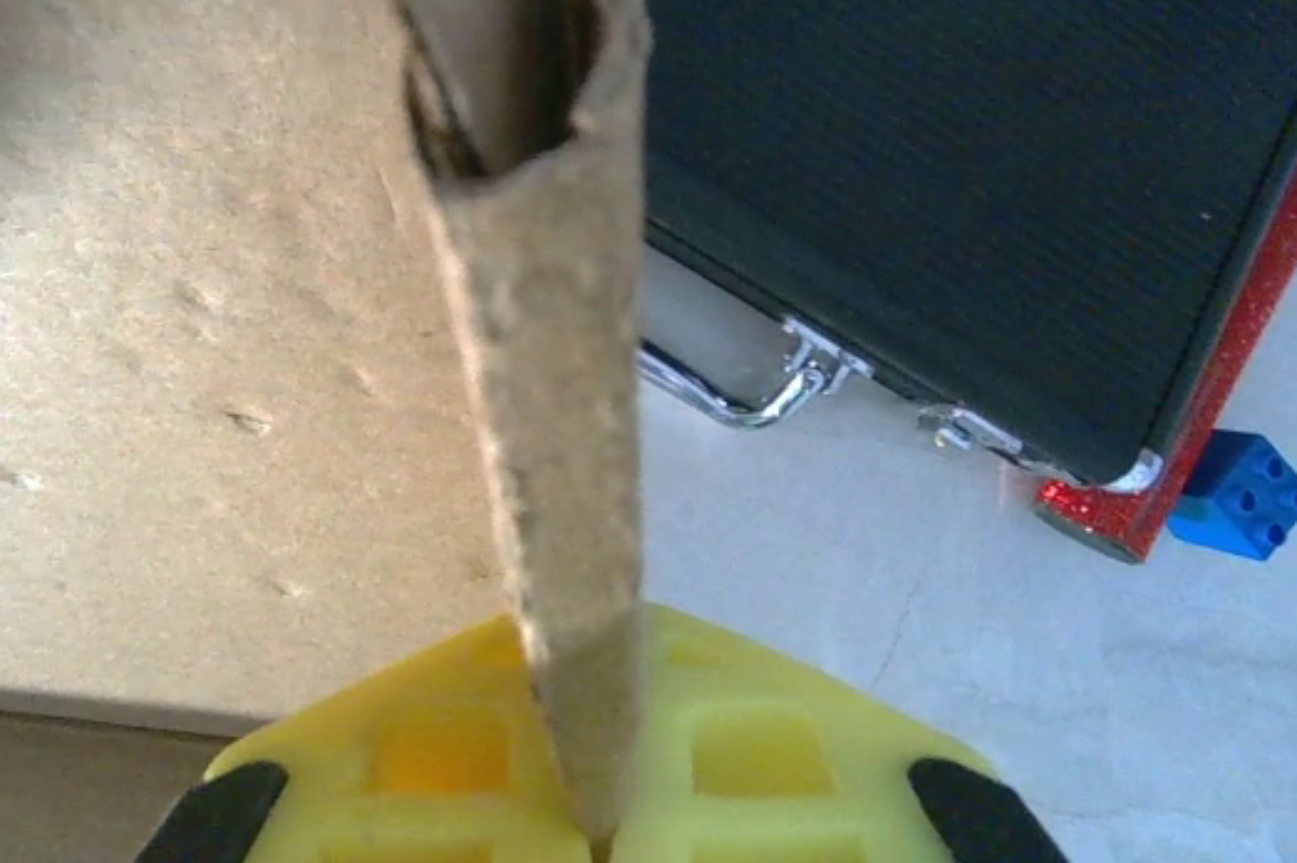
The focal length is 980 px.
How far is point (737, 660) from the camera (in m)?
0.078
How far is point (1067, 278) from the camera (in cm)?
29.1
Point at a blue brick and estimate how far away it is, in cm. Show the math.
Position in the image: (1243, 499)
Edges: (1220, 549), (1274, 448)
Size in the image = sqrt((1274 - 1220)**2 + (549 - 448)**2) = 115 px
Real size ~ 4.0 cm
Distance = focal length * real size / size in the image = 980 * 4.0 / 115 = 34.1 cm
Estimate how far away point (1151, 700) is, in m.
0.366
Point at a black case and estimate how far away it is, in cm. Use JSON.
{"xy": [1000, 28], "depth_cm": 28.9}
